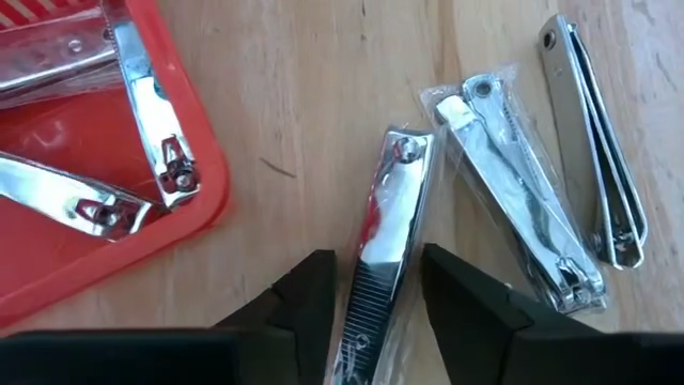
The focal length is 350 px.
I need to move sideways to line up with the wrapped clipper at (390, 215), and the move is 2 mm to the right.
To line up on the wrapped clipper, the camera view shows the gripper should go up.
